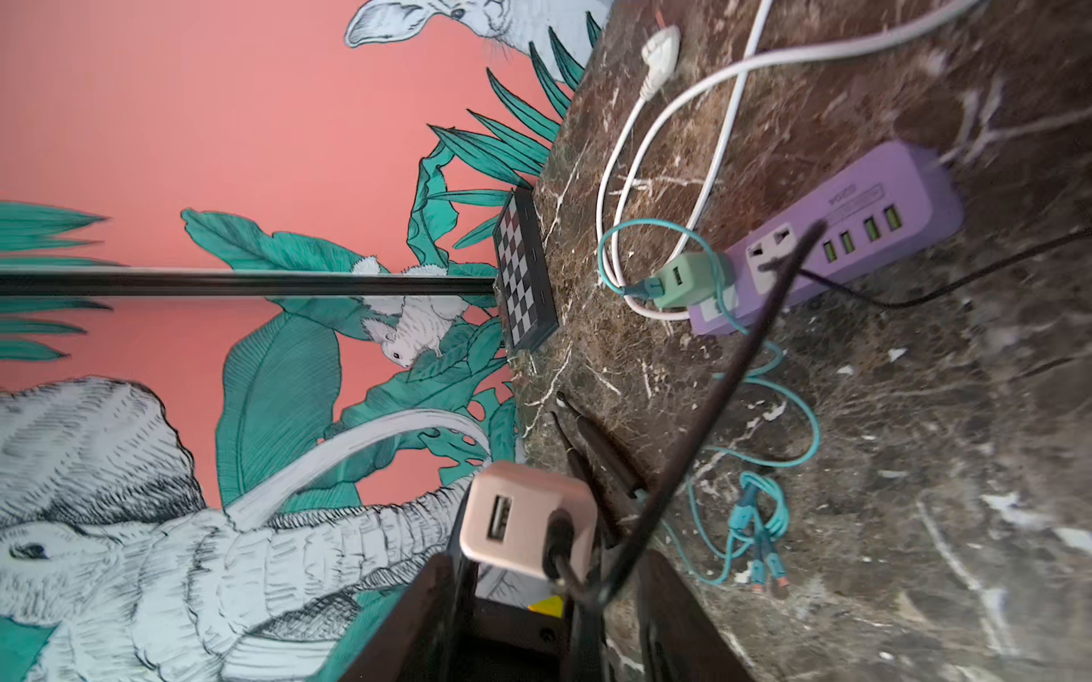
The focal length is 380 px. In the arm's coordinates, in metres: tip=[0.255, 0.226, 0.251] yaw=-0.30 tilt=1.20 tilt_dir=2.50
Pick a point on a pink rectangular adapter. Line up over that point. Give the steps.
Pink rectangular adapter: pixel (517, 498)
Going straight down, the gripper lands at: (1004, 436)
Offset right in the image ≈ -0.025 m
Offset up in the image ≈ 0.005 m (measured parallel to the ground, though from here the point appears below the landing spot)
Image right, in the arm's axes = (cos(yaw), sin(yaw)) = (cos(-0.30), sin(-0.30)) = (0.955, -0.296)
Image up, in the arm's axes = (-sin(yaw), cos(yaw)) = (0.296, 0.955)
Move = offset right · image right + offset up · image up = -0.025 · (0.955, -0.296) + 0.005 · (0.296, 0.955) = (-0.022, 0.012) m
New position = tip + move = (0.255, 0.226) + (-0.022, 0.012) = (0.233, 0.238) m
Distance to move = √((-0.022)² + 0.012²) = 0.025 m
Already lined up (within 0.02 m)? 0.025 ≥ 0.02, so no
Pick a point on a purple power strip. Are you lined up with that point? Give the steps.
Purple power strip: pixel (889, 204)
Going straight down, the gripper lands at: (1004, 436)
Offset right in the image ≈ -0.042 m
Offset up in the image ≈ 0.106 m
Image right, in the arm's axes = (cos(yaw), sin(yaw)) = (cos(-0.30), sin(-0.30)) = (0.955, -0.296)
Image up, in the arm's axes = (-sin(yaw), cos(yaw)) = (0.296, 0.955)
Move = offset right · image right + offset up · image up = -0.042 · (0.955, -0.296) + 0.106 · (0.296, 0.955) = (-0.009, 0.114) m
New position = tip + move = (0.255, 0.226) + (-0.009, 0.114) = (0.246, 0.340) m
Distance to move = √((-0.009)² + 0.114²) = 0.114 m
Lined up (within 0.02 m)? 0.114 ≥ 0.02, so no
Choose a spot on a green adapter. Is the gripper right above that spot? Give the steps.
Green adapter: pixel (688, 278)
Going straight down, the gripper lands at: (1004, 436)
Offset right in the image ≈ -0.130 m
Offset up in the image ≈ 0.073 m
Image right, in the arm's axes = (cos(yaw), sin(yaw)) = (cos(-0.30), sin(-0.30)) = (0.955, -0.296)
Image up, in the arm's axes = (-sin(yaw), cos(yaw)) = (0.296, 0.955)
Move = offset right · image right + offset up · image up = -0.130 · (0.955, -0.296) + 0.073 · (0.296, 0.955) = (-0.103, 0.108) m
New position = tip + move = (0.255, 0.226) + (-0.103, 0.108) = (0.152, 0.334) m
Distance to move = √((-0.103)² + 0.108²) = 0.149 m
Lined up (within 0.02 m)? 0.149 ≥ 0.02, so no
